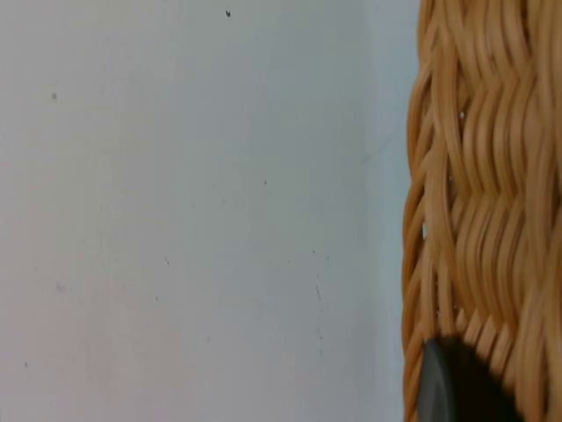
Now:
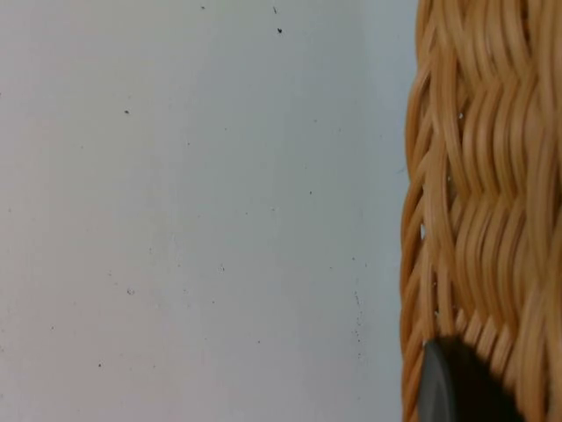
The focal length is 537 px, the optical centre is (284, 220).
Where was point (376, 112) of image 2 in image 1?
[343, 88]
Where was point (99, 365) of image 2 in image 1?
[26, 362]
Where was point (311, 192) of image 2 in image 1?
[270, 174]
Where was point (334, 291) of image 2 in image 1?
[296, 281]
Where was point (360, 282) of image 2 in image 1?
[325, 271]
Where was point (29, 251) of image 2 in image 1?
out of view
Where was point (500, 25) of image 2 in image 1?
moved
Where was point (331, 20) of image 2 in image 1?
out of view
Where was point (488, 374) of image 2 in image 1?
on the gripper
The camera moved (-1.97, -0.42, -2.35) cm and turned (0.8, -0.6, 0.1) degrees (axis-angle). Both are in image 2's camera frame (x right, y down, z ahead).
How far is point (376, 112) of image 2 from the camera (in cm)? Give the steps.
Same point in image 1: (343, 88)
Lens distortion: small
With the camera's turn undone = (343, 88) rotated by (-0.8, 0.6, -0.1) degrees = (348, 96)
Disparity in x = 348 - 376 = -28 px
Pixels from centre = 348 - 284 = 64 px
Depth = (focal length × move right - pixels from centre × move ahead) / disparity = (537 × (-1.97) - 64 × (-2.35)) / (-28) = (-1057.89 - (-150.4)) / (-28) = -907.49 / (-28) = 32.4 cm
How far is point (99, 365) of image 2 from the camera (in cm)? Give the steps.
Same point in image 1: (26, 362)
Lens distortion: small
With the camera's turn undone = (26, 362) rotated by (-0.8, 0.6, -0.1) degrees = (32, 370)
Disparity in x = 32 - 99 = -67 px
Pixels from centre = 32 - 284 = -252 px
Depth = (focal length × move right - pixels from centre × move ahead) / disparity = (537 × (-1.97) - (-252) × (-2.35)) / (-67) = (-1057.89 - 592.2) / (-67) = -1650.09 / (-67) = 24.6 cm
